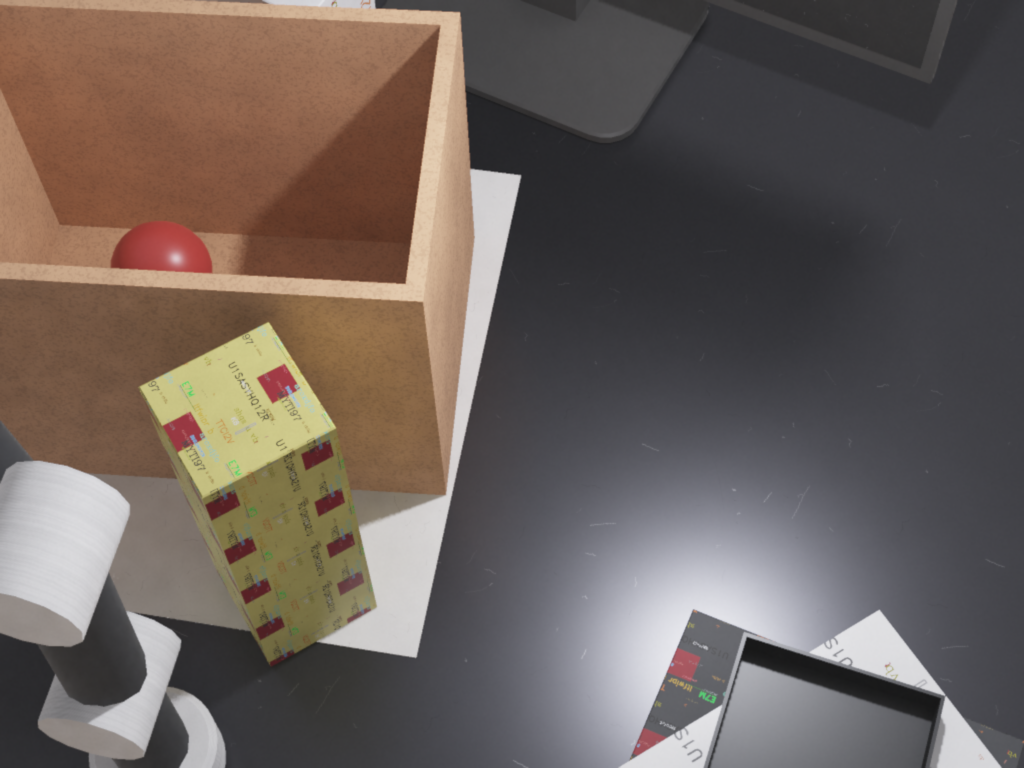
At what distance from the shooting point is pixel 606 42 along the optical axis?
119.6 cm

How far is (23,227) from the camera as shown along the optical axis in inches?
41.67

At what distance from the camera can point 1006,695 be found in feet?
3.10

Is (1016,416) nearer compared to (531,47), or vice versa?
(1016,416)

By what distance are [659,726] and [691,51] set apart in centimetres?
53.6

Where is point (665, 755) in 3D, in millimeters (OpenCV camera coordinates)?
(83, 201, 873)

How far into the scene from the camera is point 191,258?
96.3cm

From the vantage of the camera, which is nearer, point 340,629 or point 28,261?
point 340,629

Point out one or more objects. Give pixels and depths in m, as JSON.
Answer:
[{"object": "box", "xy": [265, 489], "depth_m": 0.796}]

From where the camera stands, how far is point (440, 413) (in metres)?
0.95

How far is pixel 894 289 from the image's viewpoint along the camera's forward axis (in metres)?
1.09

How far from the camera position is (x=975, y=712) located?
939 millimetres

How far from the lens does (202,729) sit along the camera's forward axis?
907 millimetres

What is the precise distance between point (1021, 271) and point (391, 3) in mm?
500

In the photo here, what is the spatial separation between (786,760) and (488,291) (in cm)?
38.6

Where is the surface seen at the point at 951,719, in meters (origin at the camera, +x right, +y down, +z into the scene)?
(0.239, 0.183, 0.880)

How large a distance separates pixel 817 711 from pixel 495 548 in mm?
226

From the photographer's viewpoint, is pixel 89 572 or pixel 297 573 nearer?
pixel 89 572
